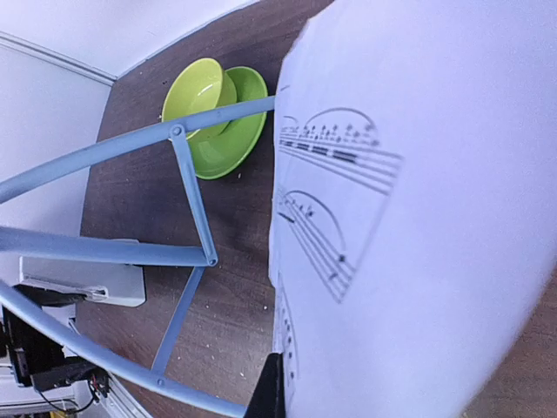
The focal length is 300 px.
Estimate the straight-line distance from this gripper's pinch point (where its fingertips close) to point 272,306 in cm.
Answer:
20.1

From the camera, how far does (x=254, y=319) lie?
298 millimetres

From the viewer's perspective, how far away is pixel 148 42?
55.7 cm

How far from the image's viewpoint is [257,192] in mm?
321

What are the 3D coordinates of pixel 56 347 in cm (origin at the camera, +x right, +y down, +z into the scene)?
(-25.6, 15.8, 23.8)

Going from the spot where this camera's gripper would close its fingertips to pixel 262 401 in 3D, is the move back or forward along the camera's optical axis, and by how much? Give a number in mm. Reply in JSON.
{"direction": "back", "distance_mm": 29}

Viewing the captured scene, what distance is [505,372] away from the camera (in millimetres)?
157

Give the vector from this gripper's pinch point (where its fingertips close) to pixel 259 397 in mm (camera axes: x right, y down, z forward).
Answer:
(-8, -6, -27)

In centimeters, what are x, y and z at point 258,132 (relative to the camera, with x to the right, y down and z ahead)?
(-2.5, -7.9, 30.7)

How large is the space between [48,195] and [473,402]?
92.3 cm

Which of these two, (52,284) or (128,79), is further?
(128,79)

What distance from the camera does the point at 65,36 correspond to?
505 mm

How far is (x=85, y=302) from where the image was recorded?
59.8cm

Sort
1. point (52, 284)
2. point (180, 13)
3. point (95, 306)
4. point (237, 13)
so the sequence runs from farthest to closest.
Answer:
point (95, 306) > point (180, 13) > point (237, 13) > point (52, 284)

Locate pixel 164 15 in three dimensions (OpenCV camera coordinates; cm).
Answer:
(-23.4, -37.8, 46.5)

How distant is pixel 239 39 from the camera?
39.0 centimetres

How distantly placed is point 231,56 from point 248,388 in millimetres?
441

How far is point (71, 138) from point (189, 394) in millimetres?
781

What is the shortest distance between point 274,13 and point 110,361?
1.448ft

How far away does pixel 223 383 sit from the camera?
0.310 m

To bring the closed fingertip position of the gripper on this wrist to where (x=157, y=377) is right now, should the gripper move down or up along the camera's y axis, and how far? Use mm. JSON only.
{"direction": "down", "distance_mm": 68}

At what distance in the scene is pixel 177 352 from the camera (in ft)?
1.201

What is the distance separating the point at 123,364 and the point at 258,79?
1.030ft

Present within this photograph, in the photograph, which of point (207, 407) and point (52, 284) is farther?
point (52, 284)

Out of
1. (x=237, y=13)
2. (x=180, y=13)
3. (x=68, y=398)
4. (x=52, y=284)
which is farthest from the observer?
(x=68, y=398)

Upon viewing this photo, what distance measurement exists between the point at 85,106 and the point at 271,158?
71.0cm

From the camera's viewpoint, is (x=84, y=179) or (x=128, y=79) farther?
(x=84, y=179)
